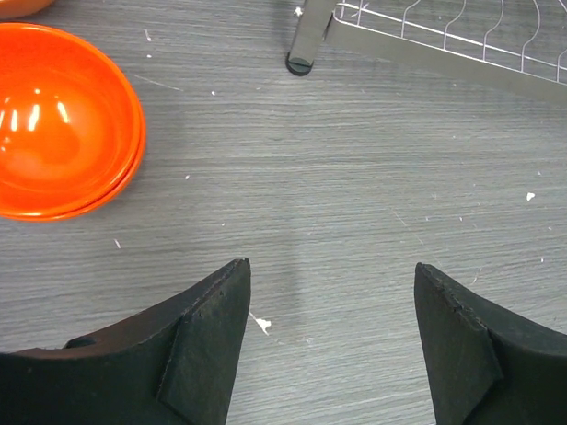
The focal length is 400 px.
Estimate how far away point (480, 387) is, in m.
0.08
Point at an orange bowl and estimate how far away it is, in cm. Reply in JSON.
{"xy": [46, 128], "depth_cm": 24.4}
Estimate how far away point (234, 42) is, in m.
0.33
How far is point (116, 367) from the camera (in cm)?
6.0
